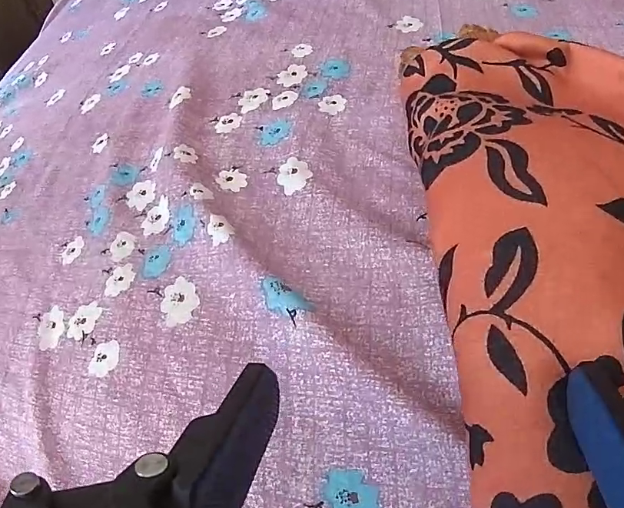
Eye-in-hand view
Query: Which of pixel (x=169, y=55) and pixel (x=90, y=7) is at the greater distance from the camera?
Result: pixel (x=90, y=7)
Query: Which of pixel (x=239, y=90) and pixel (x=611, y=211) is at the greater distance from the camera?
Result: pixel (x=239, y=90)
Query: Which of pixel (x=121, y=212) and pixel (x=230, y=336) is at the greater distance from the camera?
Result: pixel (x=121, y=212)
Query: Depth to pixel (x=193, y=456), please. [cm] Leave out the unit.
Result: 8.0
